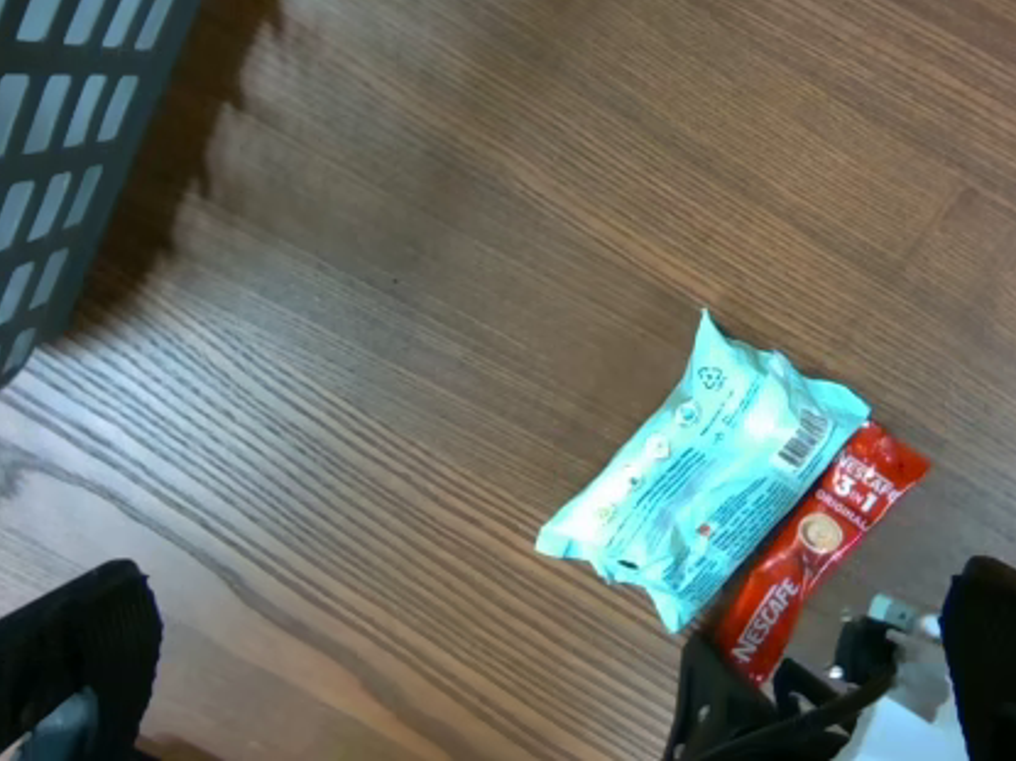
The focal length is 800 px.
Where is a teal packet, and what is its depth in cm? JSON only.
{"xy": [696, 488], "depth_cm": 32.8}
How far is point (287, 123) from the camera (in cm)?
33.4
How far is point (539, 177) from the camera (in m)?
0.33
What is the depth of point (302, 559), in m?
0.38
